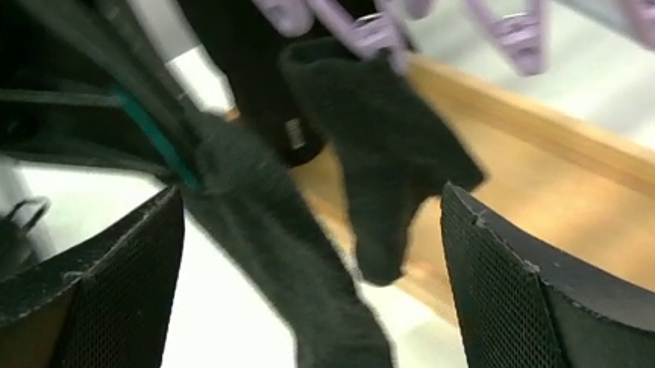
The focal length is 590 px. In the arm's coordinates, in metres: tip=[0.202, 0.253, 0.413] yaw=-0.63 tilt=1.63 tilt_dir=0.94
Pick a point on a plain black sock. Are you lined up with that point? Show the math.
Plain black sock: pixel (305, 332)
Spot straight below the gripper: (345, 332)
Gap right in the picture ≈ -0.014 m
Gap up in the picture ≈ 0.004 m
Picture right, in the arm's axes = (cos(yaw), sin(yaw)) = (cos(-0.63), sin(-0.63)) = (0.808, -0.589)
Picture up, in the arm's axes = (-sin(yaw), cos(yaw)) = (0.589, 0.808)
Move = gap right * picture right + gap up * picture up = -0.014 * (0.808, -0.589) + 0.004 * (0.589, 0.808) = (-0.009, 0.011) m
Target = tip + move = (0.202, 0.253) + (-0.009, 0.011) = (0.193, 0.264) m
Distance to move = sqrt((-0.009)^2 + 0.011^2) = 0.014 m
Lined up (within 0.02 m)? 0.014 < 0.02, so yes
